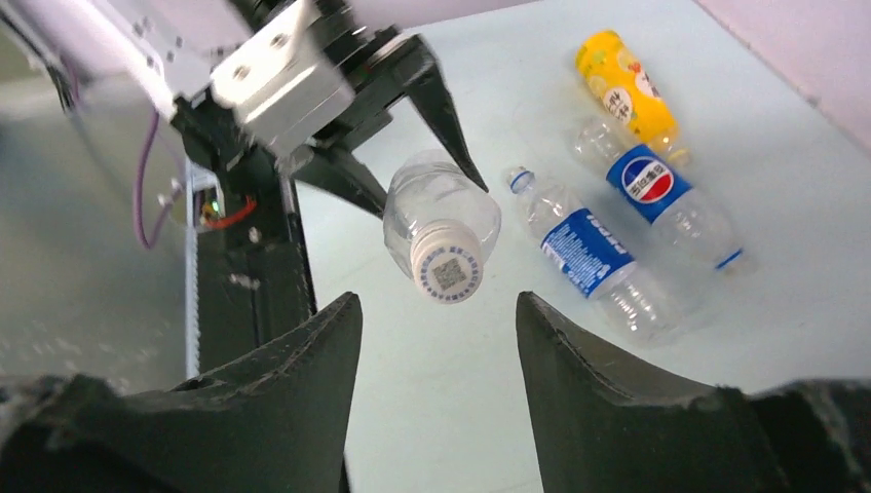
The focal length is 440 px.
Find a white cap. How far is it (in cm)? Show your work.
Location: (446, 256)
Opposite edges: (446, 220), (446, 303)
Span in pixels = 303 - 220 = 83 px
Real span ≈ 3.6 cm
Depth = focal length · real span / span in pixels = 440 · 3.6 / 83 = 19.1 cm
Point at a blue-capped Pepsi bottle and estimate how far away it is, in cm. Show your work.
Location: (690, 223)
Opposite edges: (582, 131), (745, 267)
Span in pixels = √((745 - 582)² + (267 - 131)²) = 212 px
Real span ≈ 23.6 cm
Depth = focal length · real span / span in pixels = 440 · 23.6 / 212 = 49.0 cm
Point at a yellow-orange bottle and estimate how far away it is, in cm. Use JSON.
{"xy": [609, 66], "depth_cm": 56.2}
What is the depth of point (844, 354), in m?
0.423
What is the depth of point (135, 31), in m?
0.389
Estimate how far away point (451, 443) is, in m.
0.396
